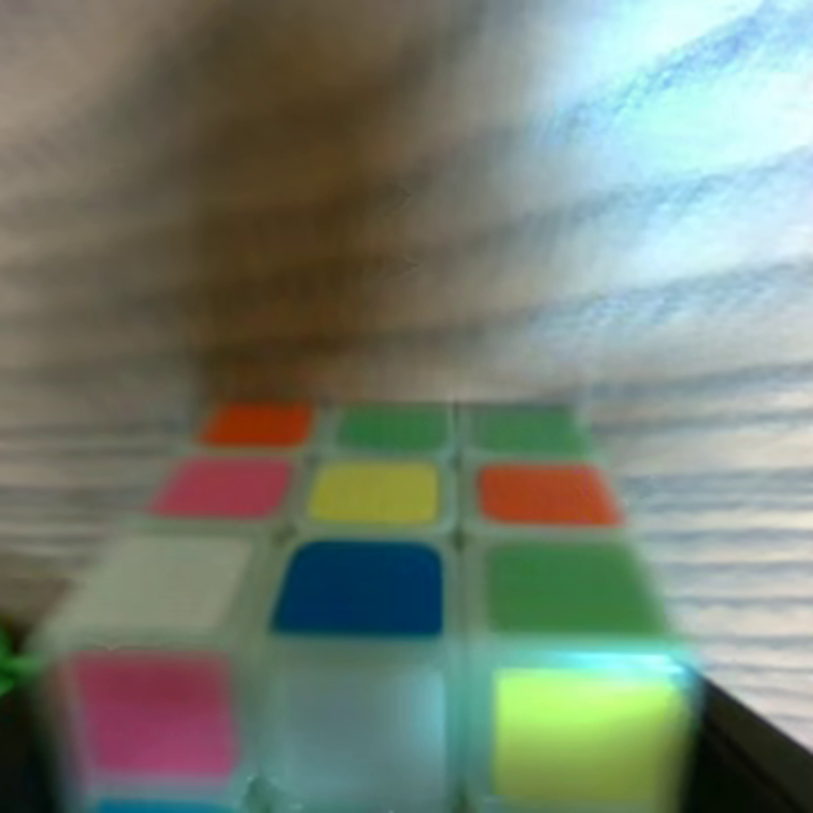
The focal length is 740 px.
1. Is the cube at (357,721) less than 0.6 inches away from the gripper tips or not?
nope
